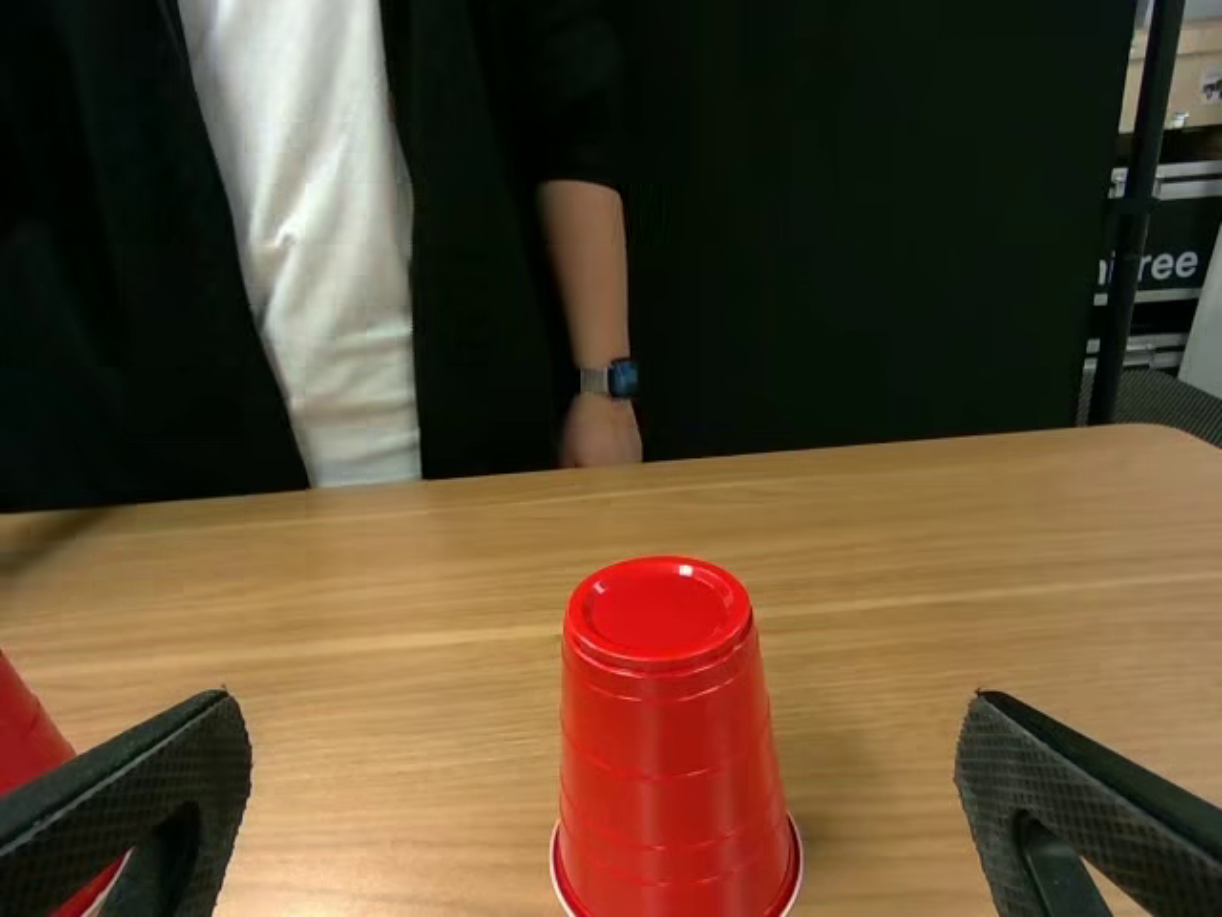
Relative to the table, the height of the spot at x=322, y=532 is 0.000 m.
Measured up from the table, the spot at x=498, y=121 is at 0.283 m.
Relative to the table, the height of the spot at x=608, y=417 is 0.028 m.
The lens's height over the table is 0.256 m.
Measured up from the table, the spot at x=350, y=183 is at 0.248 m.
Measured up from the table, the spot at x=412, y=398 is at 0.064 m.
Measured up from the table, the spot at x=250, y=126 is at 0.297 m.
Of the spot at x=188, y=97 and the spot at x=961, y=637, the spot at x=961, y=637 is lower.
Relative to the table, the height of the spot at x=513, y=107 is 0.294 m.
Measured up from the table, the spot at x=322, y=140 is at 0.282 m.
